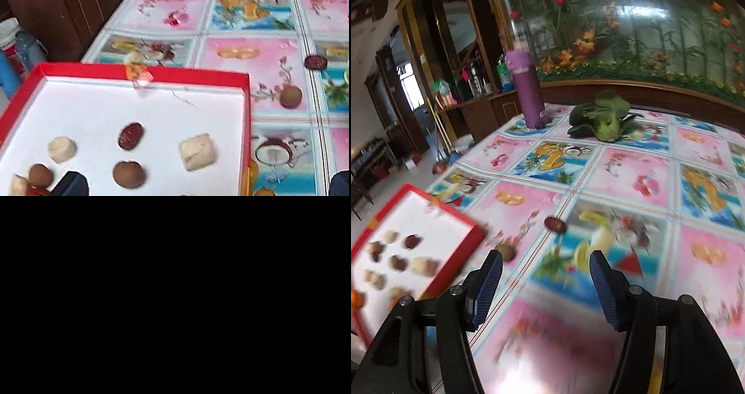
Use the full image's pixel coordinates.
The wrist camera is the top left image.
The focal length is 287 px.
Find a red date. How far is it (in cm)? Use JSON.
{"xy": [130, 135], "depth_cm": 25.4}
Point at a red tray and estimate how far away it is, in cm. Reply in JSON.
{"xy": [244, 159], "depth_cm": 23.6}
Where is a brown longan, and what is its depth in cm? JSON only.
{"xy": [291, 96], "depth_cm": 28.3}
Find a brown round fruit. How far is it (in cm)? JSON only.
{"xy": [128, 174], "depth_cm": 21.7}
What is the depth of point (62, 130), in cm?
27.6
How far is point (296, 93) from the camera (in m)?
0.283
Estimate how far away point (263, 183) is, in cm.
23.2
